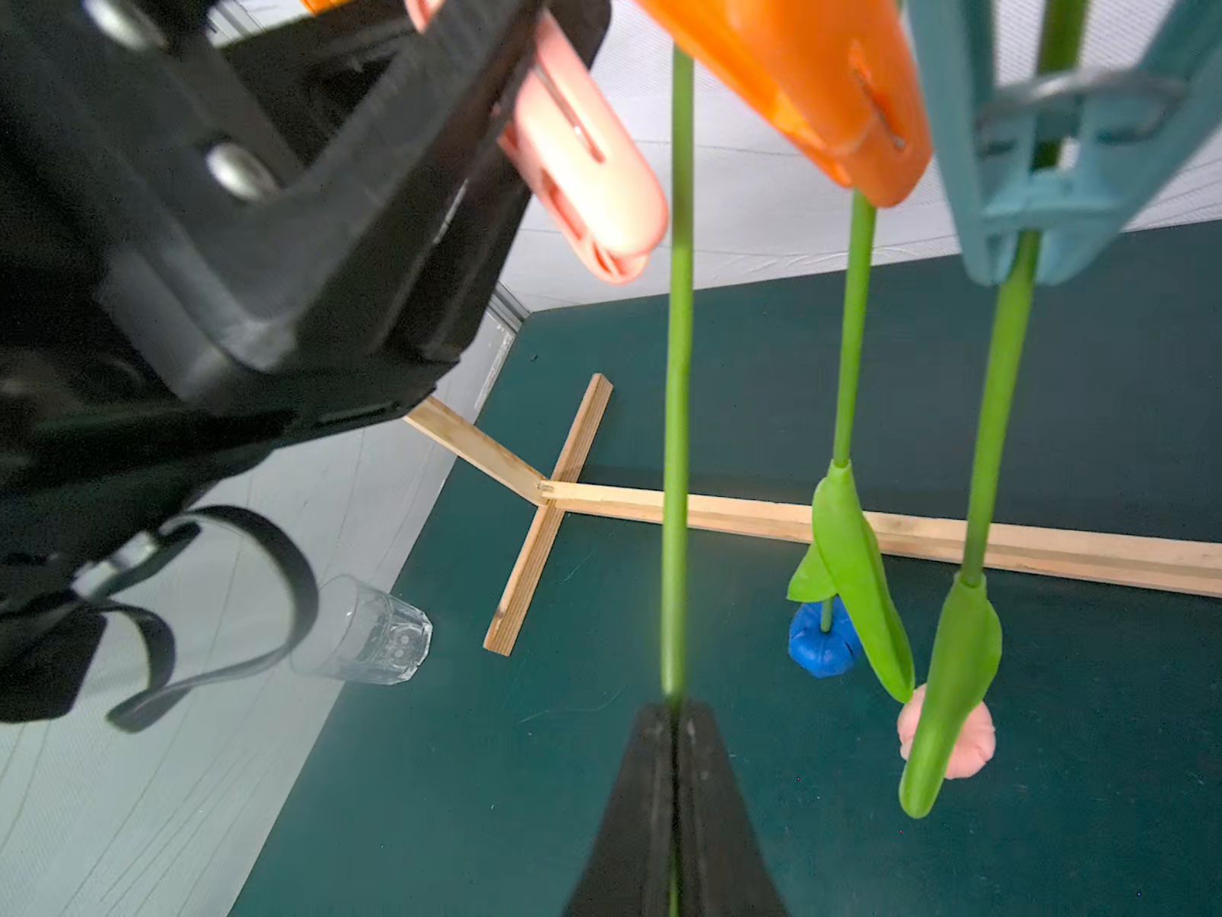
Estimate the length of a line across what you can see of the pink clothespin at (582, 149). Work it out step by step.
Physical size ≈ 1.9 cm
Edge pixels: (527, 184), (622, 124)
Size in pixels = √((622 − 527)² + (184 − 124)²) = 112 px
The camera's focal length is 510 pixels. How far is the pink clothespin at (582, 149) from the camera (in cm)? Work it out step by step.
Depth = focal length × physical size / size in pixels = 510 × 1.9 / 112 = 8.7 cm
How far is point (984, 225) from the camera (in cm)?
7.3
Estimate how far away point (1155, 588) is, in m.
0.273
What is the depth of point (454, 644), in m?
0.496
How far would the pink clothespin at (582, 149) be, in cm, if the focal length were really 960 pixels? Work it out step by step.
Depth = focal length × physical size / size in pixels = 960 × 1.9 / 112 = 16.3 cm
